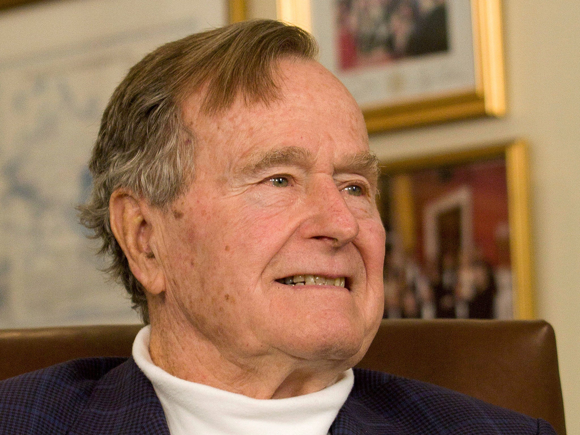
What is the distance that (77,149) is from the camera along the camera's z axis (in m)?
6.12

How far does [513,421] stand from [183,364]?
0.72m

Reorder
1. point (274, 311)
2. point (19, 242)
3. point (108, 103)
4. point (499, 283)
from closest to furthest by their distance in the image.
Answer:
point (274, 311), point (108, 103), point (499, 283), point (19, 242)

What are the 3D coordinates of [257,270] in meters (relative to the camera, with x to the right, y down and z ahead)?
(-0.06, 0.10, 2.82)

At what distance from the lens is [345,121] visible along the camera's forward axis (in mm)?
3184

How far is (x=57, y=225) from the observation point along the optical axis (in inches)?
242

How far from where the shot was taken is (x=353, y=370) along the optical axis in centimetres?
358

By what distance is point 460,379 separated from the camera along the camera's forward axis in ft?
11.6

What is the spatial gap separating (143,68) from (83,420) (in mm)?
850

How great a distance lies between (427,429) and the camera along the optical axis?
325 cm

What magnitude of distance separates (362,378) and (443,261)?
1264 millimetres

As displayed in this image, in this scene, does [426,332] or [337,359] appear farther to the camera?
[426,332]

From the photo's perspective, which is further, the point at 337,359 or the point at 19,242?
the point at 19,242

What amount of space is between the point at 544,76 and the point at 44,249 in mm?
2473

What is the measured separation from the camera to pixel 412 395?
132 inches

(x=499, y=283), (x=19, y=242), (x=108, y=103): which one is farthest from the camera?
(x=19, y=242)

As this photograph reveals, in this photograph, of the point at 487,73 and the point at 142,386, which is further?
the point at 487,73

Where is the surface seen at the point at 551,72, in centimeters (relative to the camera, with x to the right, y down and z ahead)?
(80, -45, 455)

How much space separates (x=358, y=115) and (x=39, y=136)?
10.5 feet

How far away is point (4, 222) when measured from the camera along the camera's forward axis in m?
6.34

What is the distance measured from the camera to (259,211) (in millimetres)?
2916

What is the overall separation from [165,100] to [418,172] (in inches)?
72.0

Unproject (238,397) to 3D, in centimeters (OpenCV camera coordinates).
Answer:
(-10, 34, 284)
